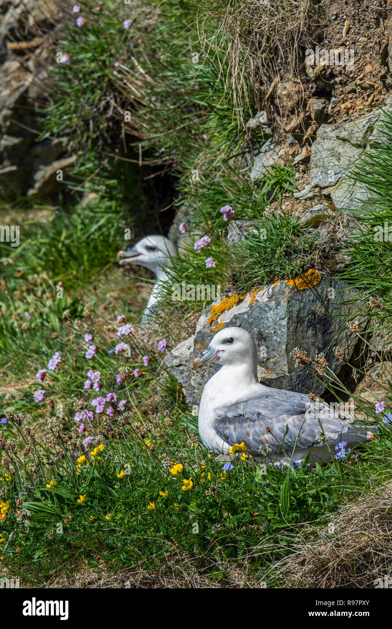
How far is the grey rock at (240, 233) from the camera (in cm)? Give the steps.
Edge pixels: (230, 246), (256, 222)
True size ≈ 27.9 cm
Size in the image = sqrt((256 - 230)^2 + (246 - 222)^2) = 35 px
Focal length ≈ 580 px
Distance from the camera = focal length * true size / size in the image = 580 * 27.9 / 35 = 462.3 cm
